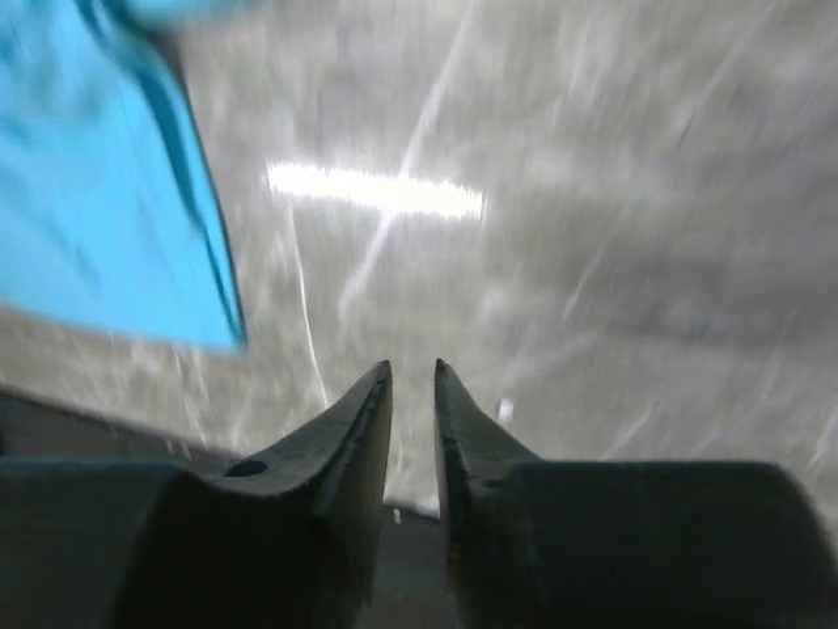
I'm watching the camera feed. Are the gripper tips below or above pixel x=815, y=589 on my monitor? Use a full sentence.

The gripper tips appear above pixel x=815, y=589 in the picture.

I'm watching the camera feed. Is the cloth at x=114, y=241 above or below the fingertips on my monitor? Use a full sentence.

The cloth at x=114, y=241 appears above the fingertips in the image.

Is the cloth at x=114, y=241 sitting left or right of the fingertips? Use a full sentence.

In this image, the cloth sits on the gripper's left.

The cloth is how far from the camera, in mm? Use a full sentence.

The depth of the cloth is 244 mm.

